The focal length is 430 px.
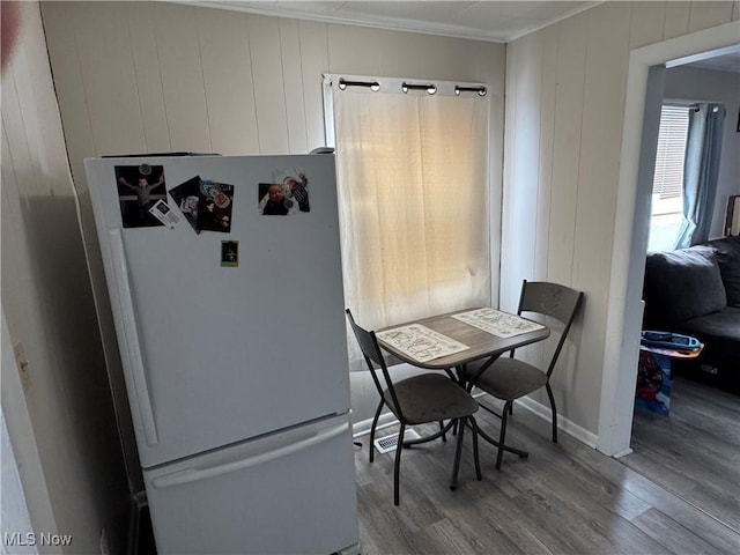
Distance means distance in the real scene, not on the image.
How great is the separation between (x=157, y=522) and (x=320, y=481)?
0.57m

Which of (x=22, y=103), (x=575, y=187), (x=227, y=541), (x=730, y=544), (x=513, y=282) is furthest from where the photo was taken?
(x=513, y=282)

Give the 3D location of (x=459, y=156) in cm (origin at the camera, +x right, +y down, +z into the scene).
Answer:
(54, -73, 261)

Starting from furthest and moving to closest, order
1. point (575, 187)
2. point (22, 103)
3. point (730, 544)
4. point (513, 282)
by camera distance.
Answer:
point (513, 282), point (575, 187), point (730, 544), point (22, 103)

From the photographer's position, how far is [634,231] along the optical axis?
215 centimetres

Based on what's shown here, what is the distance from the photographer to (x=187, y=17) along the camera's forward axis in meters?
1.90

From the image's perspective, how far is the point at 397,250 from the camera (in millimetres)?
2525

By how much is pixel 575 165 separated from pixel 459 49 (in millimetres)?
961

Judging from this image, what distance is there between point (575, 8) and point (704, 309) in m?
2.40

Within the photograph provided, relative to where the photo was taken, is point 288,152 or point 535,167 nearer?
point 288,152

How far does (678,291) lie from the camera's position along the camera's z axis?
317 cm

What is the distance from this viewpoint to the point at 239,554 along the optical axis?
1548mm

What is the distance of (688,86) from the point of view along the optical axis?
3.54 meters

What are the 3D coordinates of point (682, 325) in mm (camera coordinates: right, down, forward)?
(2275, 349, 3143)

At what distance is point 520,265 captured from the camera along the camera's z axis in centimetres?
285

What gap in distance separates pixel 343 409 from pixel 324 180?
0.87 metres

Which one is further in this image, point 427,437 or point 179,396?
point 427,437

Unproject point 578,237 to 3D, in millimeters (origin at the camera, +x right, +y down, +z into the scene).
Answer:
(1174, -224, 2430)

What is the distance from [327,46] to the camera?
2203 millimetres

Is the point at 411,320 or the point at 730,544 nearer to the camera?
the point at 730,544

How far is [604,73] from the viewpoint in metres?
2.17

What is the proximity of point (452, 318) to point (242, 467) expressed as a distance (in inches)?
59.4

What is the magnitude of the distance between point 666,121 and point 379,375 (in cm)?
318
